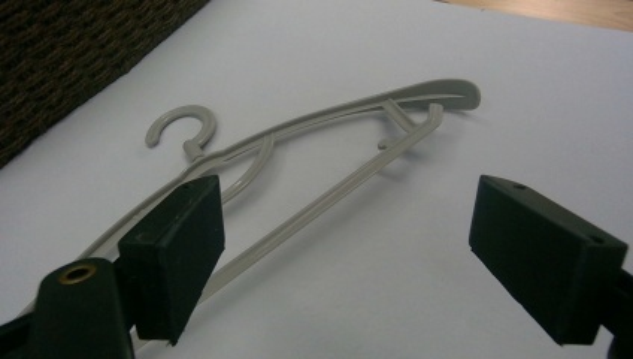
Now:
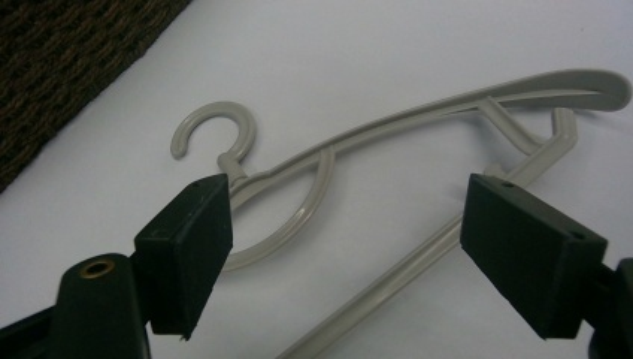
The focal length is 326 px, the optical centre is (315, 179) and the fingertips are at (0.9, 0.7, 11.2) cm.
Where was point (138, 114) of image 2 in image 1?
[119, 115]
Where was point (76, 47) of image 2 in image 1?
[73, 60]
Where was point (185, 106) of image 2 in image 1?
[160, 109]
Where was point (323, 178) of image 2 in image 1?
[261, 158]
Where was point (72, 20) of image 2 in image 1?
[72, 39]
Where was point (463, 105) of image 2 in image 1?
[372, 104]
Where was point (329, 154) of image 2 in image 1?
[269, 140]
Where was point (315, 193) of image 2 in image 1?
[253, 169]
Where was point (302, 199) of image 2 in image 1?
[242, 174]
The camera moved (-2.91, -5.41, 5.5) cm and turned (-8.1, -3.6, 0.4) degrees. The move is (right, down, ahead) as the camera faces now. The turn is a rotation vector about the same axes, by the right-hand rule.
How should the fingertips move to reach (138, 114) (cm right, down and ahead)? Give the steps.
Same point in image 1: (119, 115)
Lens distortion: small
With the camera's turn undone = (119, 115) rotated by (8.1, 3.6, -0.4) degrees = (139, 70)
Disparity in y = 70 - 114 = -44 px
Pixels from centre = 70 - 179 = -109 px
Depth = (focal length * move down - pixels from centre * move ahead) / disparity = (326 * (-5.41) - (-109) * 5.5) / (-44) = (-1763.66 - (-599.5)) / (-44) = -1164.16 / (-44) = 26.5 cm
Right of the camera ~ -14.6 cm
Down from the camera ~ -5.3 cm
From the fingertips = (right, down, depth) - fingertips = (-14.6, -5.3, 26.5) - (0.9, 0.7, 11.2) = (-15.5, -6.0, 15.3) cm
Would closing now pinch that exact spot? no
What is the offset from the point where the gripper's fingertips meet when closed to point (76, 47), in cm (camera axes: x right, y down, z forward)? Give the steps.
Same point in image 1: (73, 60)
Lens distortion: small
With the camera's turn undone = (73, 60) rotated by (8.1, 3.6, -0.4) degrees = (89, 13)
Disparity in y = 13 - 47 = -34 px
Pixels from centre = 13 - 179 = -166 px
Depth = (focal length * move down - pixels from centre * move ahead) / disparity = (326 * (-5.41) - (-166) * 5.5) / (-34) = (-1763.66 - (-913)) / (-34) = -850.66 / (-34) = 25.0 cm
Right of the camera ~ -18.6 cm
Down from the camera ~ -10.2 cm
From the fingertips = (right, down, depth) - fingertips = (-18.6, -10.2, 25.0) - (0.9, 0.7, 11.2) = (-19.5, -10.9, 13.8) cm
Would closing now pinch that exact spot? no
